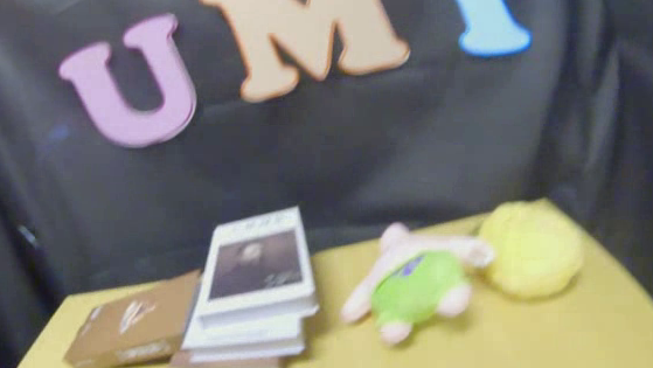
**Estimate the distance between the camera and the brown book @ (134, 320). Answer in centimetres.**
55.5 centimetres

**Estimate depth: the spot at (445, 252). Answer in centimetres.**
50.4 centimetres

**depth of the spot at (2, 76)
Answer in centimetres.**
70.9 centimetres

**How distant is the brown book @ (134, 320) from the spot at (472, 318) (centimetres)?**
56.0 centimetres

**Quick sanity check: the spot at (472, 318) more than 20 centimetres out from the camera? (yes/no)**
Yes

**Going by depth from the camera, is the spot at (91, 109) the nearer one relative to the spot at (298, 319)? (yes/no)**
No

